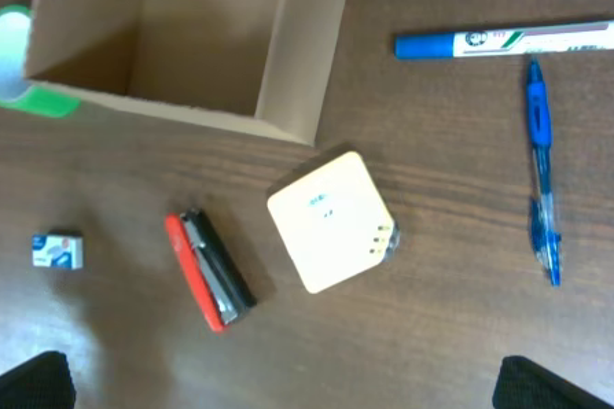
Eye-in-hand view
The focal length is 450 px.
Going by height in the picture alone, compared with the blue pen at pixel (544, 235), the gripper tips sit lower.
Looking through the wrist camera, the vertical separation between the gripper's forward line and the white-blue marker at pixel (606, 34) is 5.8cm up.
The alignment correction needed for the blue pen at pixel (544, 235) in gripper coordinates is 16.2cm to the right and 5.9cm down.
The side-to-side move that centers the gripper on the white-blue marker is 18.8cm to the right.
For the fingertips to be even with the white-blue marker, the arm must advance 20.9cm.
